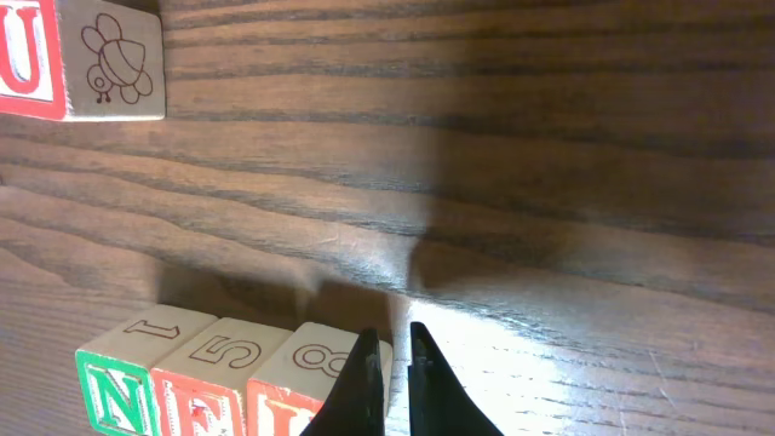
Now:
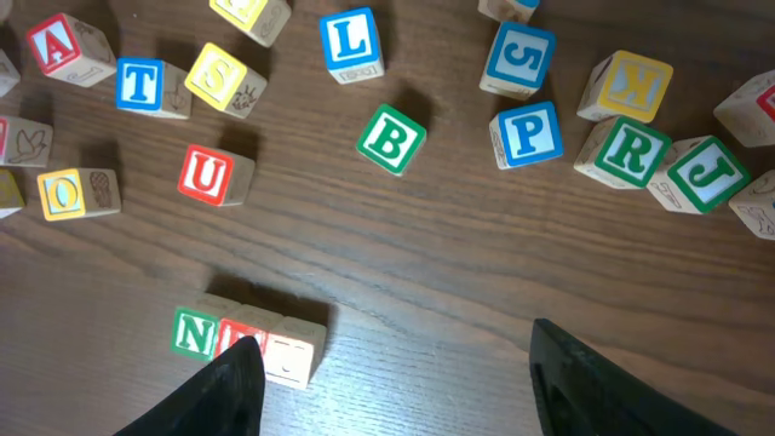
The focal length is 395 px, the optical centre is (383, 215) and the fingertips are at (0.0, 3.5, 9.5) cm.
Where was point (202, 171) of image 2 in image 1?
[8, 43]
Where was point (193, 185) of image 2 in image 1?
[7, 88]
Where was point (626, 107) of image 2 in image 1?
out of view
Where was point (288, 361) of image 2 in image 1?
out of view
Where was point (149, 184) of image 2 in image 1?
[16, 123]
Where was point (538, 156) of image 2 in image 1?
out of view
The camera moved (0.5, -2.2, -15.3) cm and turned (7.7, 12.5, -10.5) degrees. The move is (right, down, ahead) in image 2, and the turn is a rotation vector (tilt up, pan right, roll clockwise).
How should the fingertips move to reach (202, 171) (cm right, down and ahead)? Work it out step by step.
Match in image 1: (8, 43)
Lens distortion: small
Corrected for the turn = (8, 43) rotated by (-7.7, -12.5, 10.5) degrees = (-117, -18)
Disparity in x = -117 − 202 = -319 px
Pixels from centre = -117 − 383 = -500 px
Depth = (focal length × move right − pixels from centre × move ahead) ÷ disparity = (395 × 0.5 − (-500) × (-15.3)) ÷ (-319) = (197.5 − 7650) ÷ (-319) = -7452.5 ÷ (-319) = 23.4 cm
Right of the camera = (x − centre x) × depth ÷ focal length = (202 − 383) × 23.4 ÷ 395 = -10.7 cm
Down from the camera = (y − centre y) × depth ÷ focal length = (171 − 215) × 23.4 ÷ 395 = -2.6 cm
From the fingertips = (right, down, depth) − fingertips = (-10.7, -2.6, 23.4) − (0.0, 3.5, 9.5) = (-10.7, -6.1, 13.9) cm
Is that point where the fingertips would close? no
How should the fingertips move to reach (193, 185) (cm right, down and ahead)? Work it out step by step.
Match in image 1: (7, 88)
Lens distortion: small
Corrected for the turn = (7, 88) rotated by (-7.7, -12.5, 10.5) degrees = (-138, 30)
Disparity in x = -138 − 193 = -331 px
Pixels from centre = -138 − 383 = -521 px
Depth = (focal length × move right − pixels from centre × move ahead) ÷ disparity = (395 × 0.5 − (-521) × (-15.3)) ÷ (-331) = (197.5 − 7971.3) ÷ (-331) = -7773.8 ÷ (-331) = 23.5 cm
Right of the camera = (x − centre x) × depth ÷ focal length = (193 − 383) × 23.5 ÷ 395 = -11.3 cm
Down from the camera = (y − centre y) × depth ÷ focal length = (185 − 215) × 23.5 ÷ 395 = -1.8 cm
From the fingertips = (right, down, depth) − fingertips = (-11.3, -1.8, 23.5) − (0.0, 3.5, 9.5) = (-11.3, -5.3, 14.0) cm
Is that point where the fingertips would close? no
